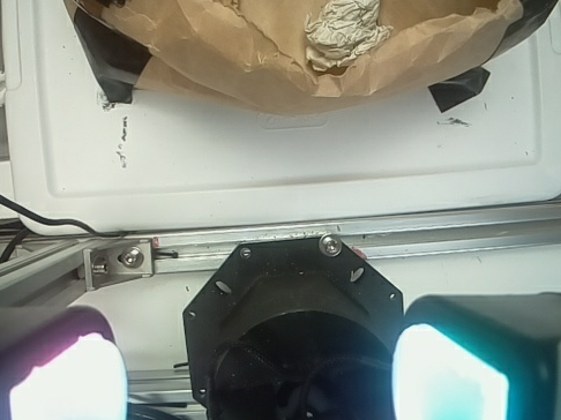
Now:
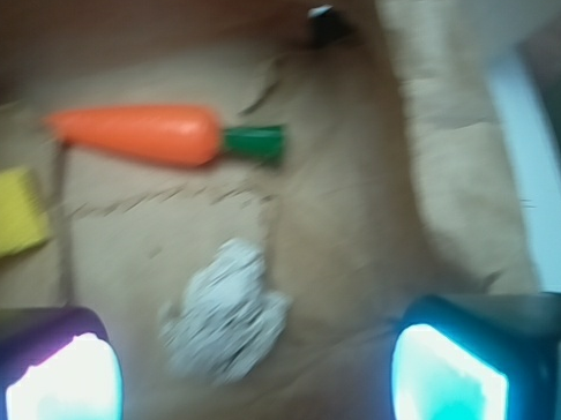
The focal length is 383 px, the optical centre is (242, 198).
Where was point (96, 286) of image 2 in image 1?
[254, 5]
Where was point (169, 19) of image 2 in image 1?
out of view
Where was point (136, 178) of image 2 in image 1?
out of view
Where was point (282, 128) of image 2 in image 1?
out of view
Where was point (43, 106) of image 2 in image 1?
out of view
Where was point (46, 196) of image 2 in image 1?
out of view
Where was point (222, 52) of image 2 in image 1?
out of view
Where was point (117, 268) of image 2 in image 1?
out of view
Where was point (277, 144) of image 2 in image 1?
out of view
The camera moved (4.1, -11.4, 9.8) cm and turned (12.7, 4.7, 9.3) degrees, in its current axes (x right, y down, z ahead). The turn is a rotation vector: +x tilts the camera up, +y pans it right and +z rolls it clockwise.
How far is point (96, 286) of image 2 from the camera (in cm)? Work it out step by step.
Match in image 1: (254, 5)
Lens distortion: small
With the camera's turn undone = (254, 5) rotated by (-12.7, -4.7, -9.3) degrees = (200, 104)
Parallax in y = 104 - 286 = -182 px
Pixels from centre = 104 - 198 = -94 px
Depth = (focal length · move down - pixels from centre · move ahead) / parallax = (383 · (-11.4) - (-94) · 9.8) / (-182) = (-4366.2 - (-921.2)) / (-182) = -3445 / (-182) = 18.9 cm
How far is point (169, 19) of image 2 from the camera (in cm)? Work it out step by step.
Match in image 1: out of view, so can't triangulate
Depth by eye ≈ 18.6 cm
